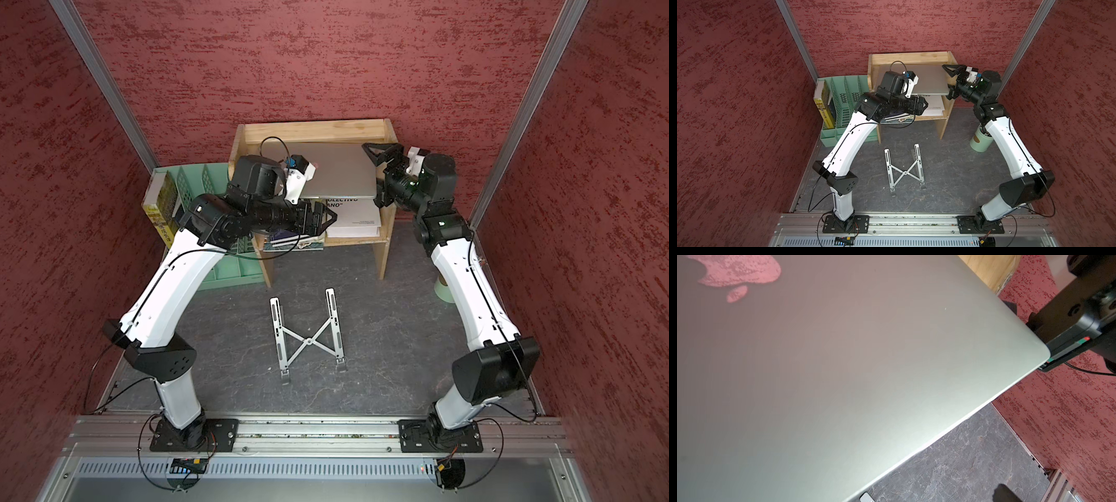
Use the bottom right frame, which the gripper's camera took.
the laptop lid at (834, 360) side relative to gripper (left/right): left
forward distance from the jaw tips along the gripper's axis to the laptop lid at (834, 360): 2.3 cm
